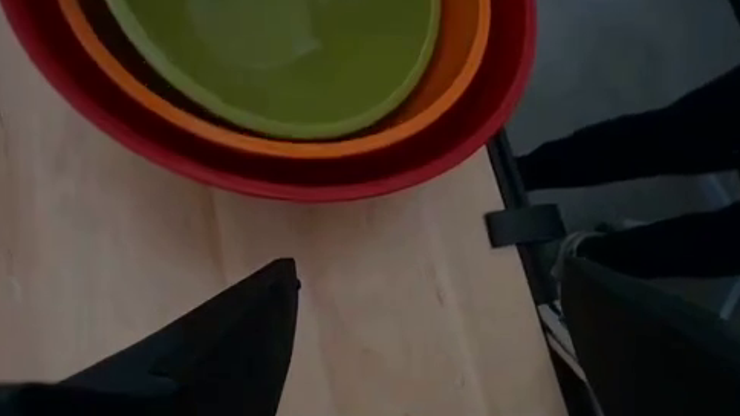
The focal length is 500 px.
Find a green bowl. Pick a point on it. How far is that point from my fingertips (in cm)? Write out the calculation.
Where the fingertips would meet: at (439, 281), depth ≈ 11.0 cm
Green bowl: at (275, 6), depth ≈ 30.8 cm
Ahead = object depth - fingertip depth = 30.8 - 11.0 = 19.8 cm
Right of the fingertips ≈ -8.4 cm
Down from the fingertips ≈ -13.6 cm
Total distance = sqrt(ahead^2 + right^2 + down^2) = sqrt(19.8^2 + (-8.4)^2 + (-13.6)^2) = 25.4 cm
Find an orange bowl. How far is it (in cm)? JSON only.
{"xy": [467, 3], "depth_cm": 28.9}
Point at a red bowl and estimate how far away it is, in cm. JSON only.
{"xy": [370, 175], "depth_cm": 22.7}
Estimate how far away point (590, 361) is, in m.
0.09
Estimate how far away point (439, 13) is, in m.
0.29
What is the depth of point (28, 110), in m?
0.28
